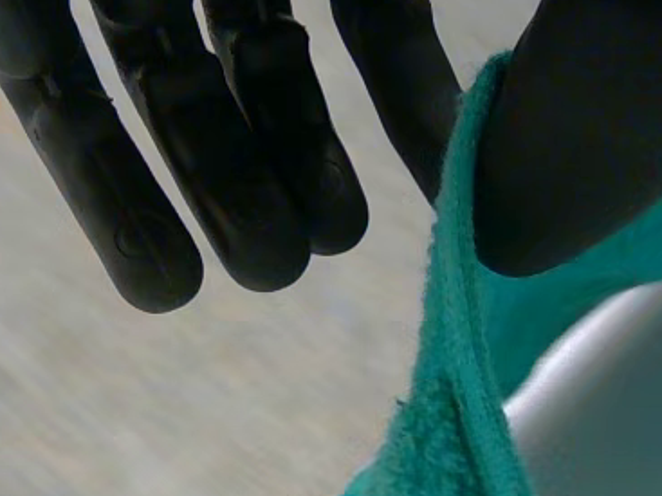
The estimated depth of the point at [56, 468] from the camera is 58.7 cm.
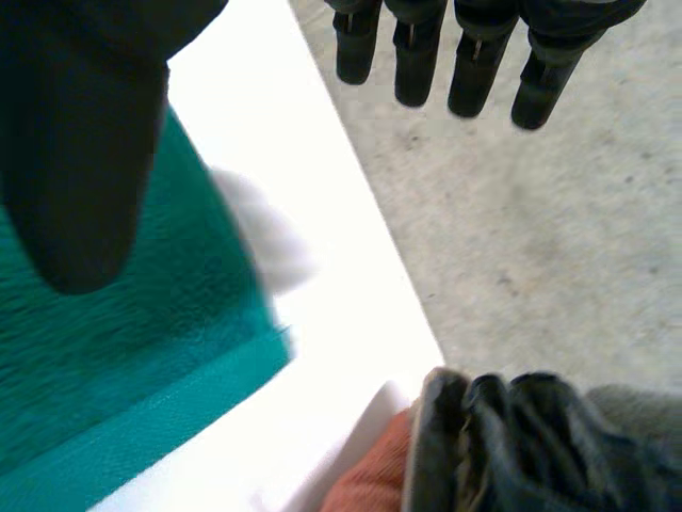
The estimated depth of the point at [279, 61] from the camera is 41.8 cm.
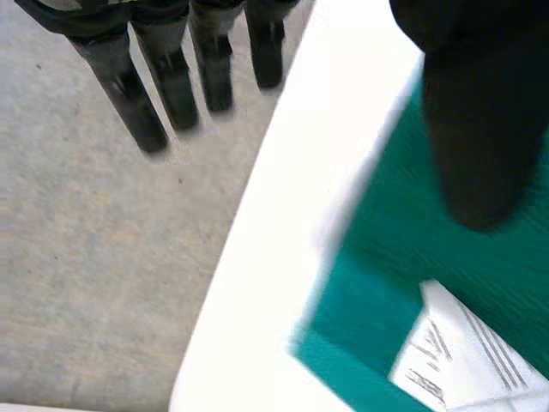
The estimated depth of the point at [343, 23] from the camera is 40.3 cm.
